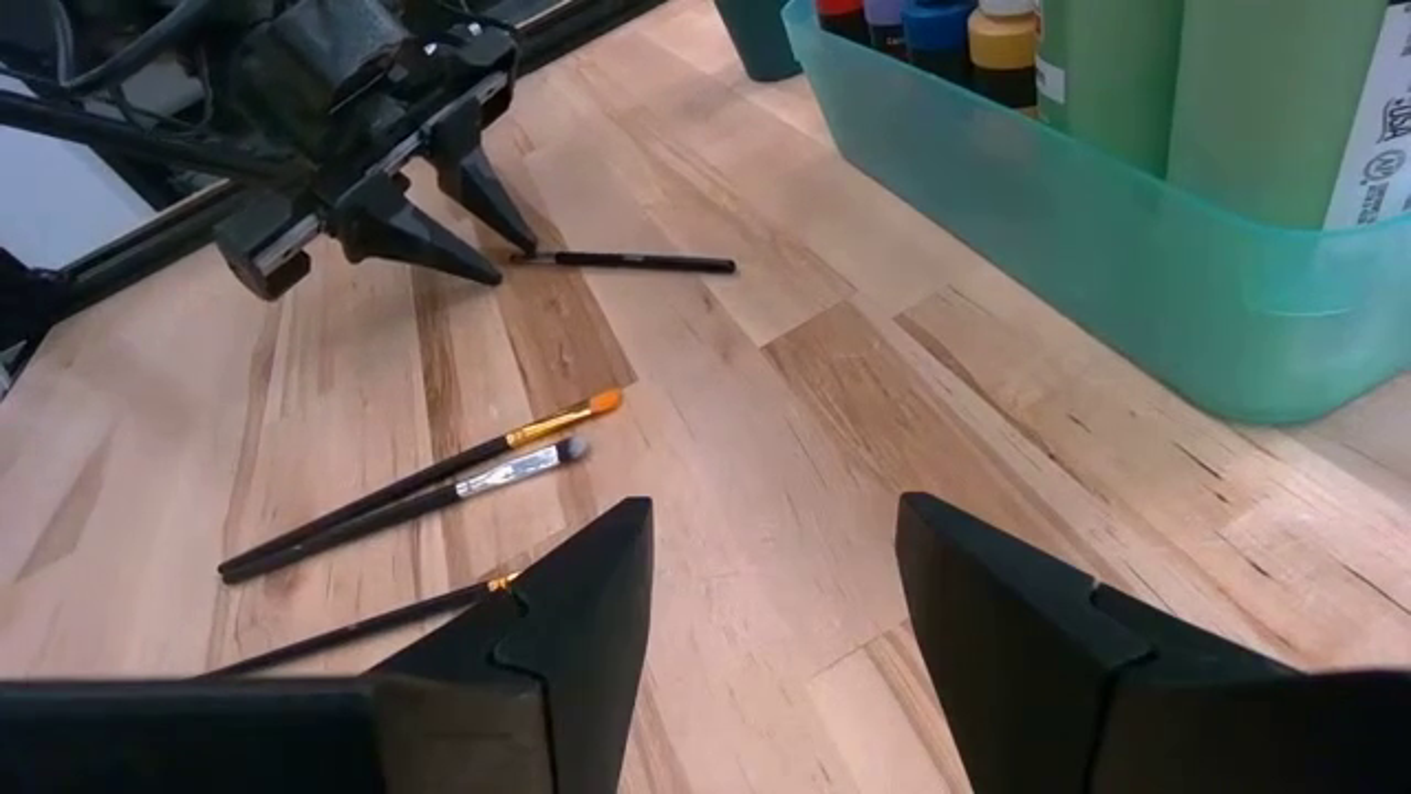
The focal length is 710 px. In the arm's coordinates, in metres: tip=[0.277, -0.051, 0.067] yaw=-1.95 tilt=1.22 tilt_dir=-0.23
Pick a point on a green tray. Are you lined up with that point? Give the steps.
Green tray: at (1059, 243)
Going straight down, the gripper lands at: (897, 727)
Offset right in the image ≈ 0.074 m
Offset up in the image ≈ 0.114 m
Image right, in the arm's axes = (cos(yaw), sin(yaw)) = (cos(-1.95), sin(-1.95)) = (-0.370, -0.929)
Image up, in the arm's axes = (-sin(yaw), cos(yaw)) = (0.929, -0.370)
Move = offset right × image right + offset up × image up = 0.074 × (-0.370, -0.929) + 0.114 × (0.929, -0.370) = (0.079, -0.111) m
Goal = tip + move = (0.277, -0.051) + (0.079, -0.111) = (0.356, -0.162) m
Distance to move = √(0.079² + (-0.111)²) = 0.136 m
Lined up (within 0.02 m)? 0.136 ≥ 0.02, so no
